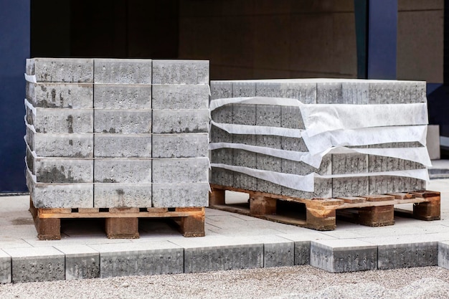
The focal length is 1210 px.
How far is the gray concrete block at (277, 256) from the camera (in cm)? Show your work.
Opposite edges: (263, 254), (294, 254)
True size ≈ 24.4 cm
Size in the image = 294 - 263 = 31 px
Depth = focal length × true size / size in the image = 1210 × 24.4 / 31 = 952.4 cm
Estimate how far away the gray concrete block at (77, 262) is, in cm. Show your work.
Opposite edges: (56, 247), (99, 276)
True size ≈ 38.8 cm
Size in the image = √((99 - 56)² + (276 - 247)²) = 52 px
Depth = focal length × true size / size in the image = 1210 × 38.8 / 52 = 902.8 cm
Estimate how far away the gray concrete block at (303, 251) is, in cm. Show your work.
Opposite edges: (302, 241), (302, 265)
True size ≈ 19.6 cm
Size in the image = 265 - 241 = 24 px
Depth = focal length × true size / size in the image = 1210 × 19.6 / 24 = 988.2 cm
